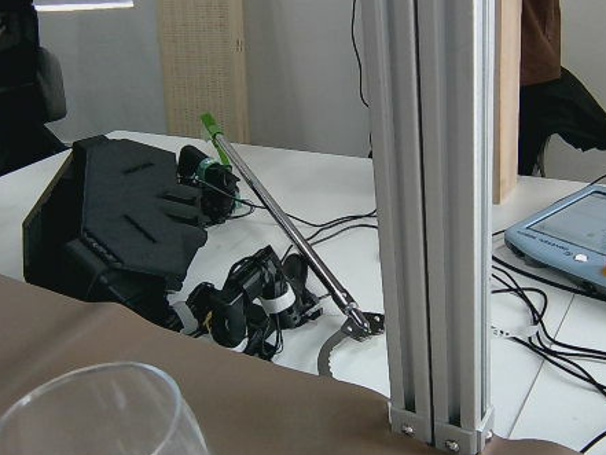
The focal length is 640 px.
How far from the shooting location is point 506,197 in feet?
3.392

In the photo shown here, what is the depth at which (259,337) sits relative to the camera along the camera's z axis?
2.283ft

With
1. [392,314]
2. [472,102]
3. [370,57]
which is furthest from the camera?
[392,314]

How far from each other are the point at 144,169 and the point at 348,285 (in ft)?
1.030

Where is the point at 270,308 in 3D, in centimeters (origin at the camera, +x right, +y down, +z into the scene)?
(-3.5, 8.7, 68.7)

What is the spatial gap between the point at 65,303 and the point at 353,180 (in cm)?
62.0

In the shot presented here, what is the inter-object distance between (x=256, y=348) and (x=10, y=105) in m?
2.202

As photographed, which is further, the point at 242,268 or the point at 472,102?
the point at 242,268

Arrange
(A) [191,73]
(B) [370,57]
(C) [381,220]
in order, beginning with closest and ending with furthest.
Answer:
1. (B) [370,57]
2. (C) [381,220]
3. (A) [191,73]

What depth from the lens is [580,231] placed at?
32.83 inches

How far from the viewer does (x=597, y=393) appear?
0.606 meters

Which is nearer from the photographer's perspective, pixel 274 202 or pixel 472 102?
pixel 472 102

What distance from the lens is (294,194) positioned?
1.141m

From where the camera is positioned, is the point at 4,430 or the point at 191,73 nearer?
the point at 4,430

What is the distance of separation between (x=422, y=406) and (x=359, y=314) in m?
0.314

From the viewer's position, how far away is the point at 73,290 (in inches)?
28.69

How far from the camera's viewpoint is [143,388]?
0.229 metres

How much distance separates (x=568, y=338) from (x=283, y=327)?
1.036 ft

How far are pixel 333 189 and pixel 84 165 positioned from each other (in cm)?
46.1

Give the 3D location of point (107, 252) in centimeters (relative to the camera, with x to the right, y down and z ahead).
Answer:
(-21.8, 2.8, 72.6)

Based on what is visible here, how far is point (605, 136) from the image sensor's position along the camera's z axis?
6.183 feet

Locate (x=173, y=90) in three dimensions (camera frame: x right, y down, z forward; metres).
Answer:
(-0.547, -0.585, 2.740)

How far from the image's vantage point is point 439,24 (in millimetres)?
308
